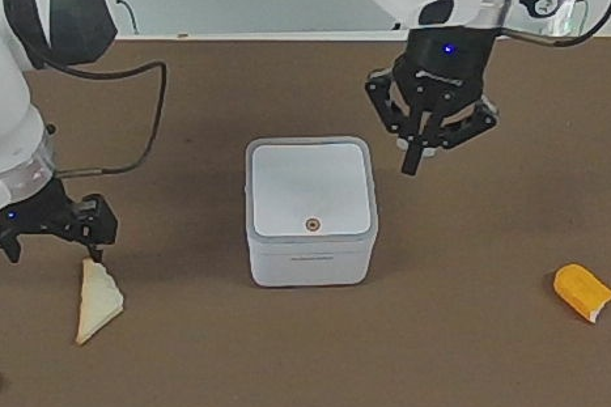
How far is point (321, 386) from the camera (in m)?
0.919
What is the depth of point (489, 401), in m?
0.912
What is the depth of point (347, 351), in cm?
94.3
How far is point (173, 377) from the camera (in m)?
0.920
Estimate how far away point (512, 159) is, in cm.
111.7
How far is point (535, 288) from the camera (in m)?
0.996
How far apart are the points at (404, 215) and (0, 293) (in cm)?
51.9
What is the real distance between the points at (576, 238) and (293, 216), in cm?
39.1
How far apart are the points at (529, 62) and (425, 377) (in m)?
0.547
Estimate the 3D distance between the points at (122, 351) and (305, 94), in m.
0.463
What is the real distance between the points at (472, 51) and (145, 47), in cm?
68.4
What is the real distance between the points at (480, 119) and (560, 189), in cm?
40.1
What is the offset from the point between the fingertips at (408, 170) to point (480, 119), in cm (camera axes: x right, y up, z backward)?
5.6, 4.5, 6.7
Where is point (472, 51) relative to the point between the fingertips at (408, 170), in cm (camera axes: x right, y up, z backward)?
3.6, 9.7, 12.3
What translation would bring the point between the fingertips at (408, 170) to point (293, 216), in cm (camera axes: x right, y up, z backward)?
-11.5, -4.9, -10.7
